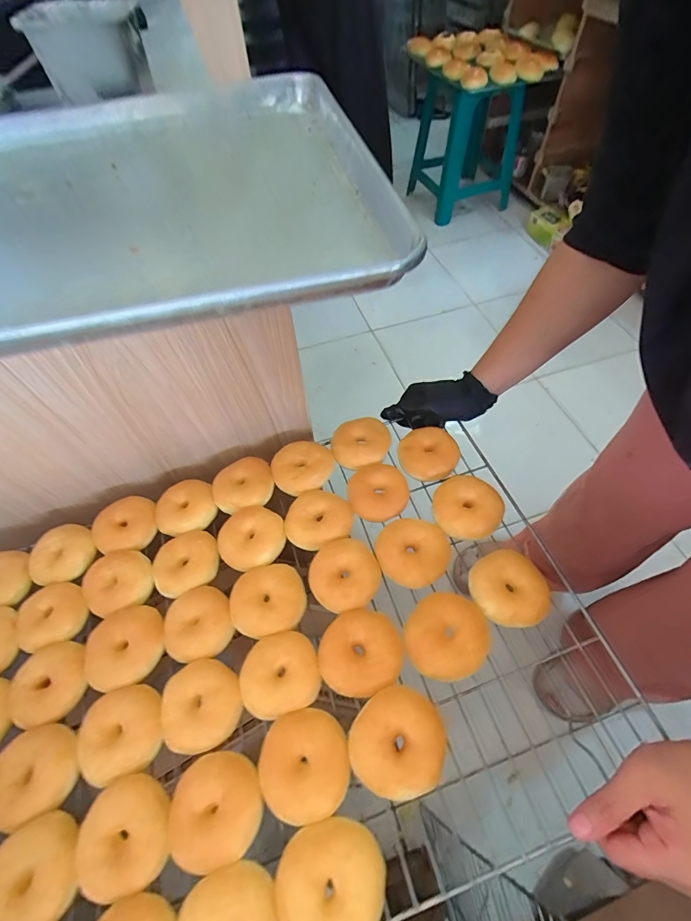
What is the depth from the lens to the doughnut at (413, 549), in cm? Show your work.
Opposite edges: (375, 553), (451, 553)
Actual size across the line of sight ~ 7.6 cm
Size in the image = 451 - 375 = 76 px
Focal length ~ 380 px
Distance = focal length * actual size / size in the image = 380 * 7.6 / 76 = 38.0 cm
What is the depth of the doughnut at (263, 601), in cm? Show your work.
Opposite edges: (229, 601), (307, 601)
Actual size across the line of sight ~ 7.6 cm
Size in the image = 307 - 229 = 78 px
Distance = focal length * actual size / size in the image = 380 * 7.6 / 78 = 37.0 cm
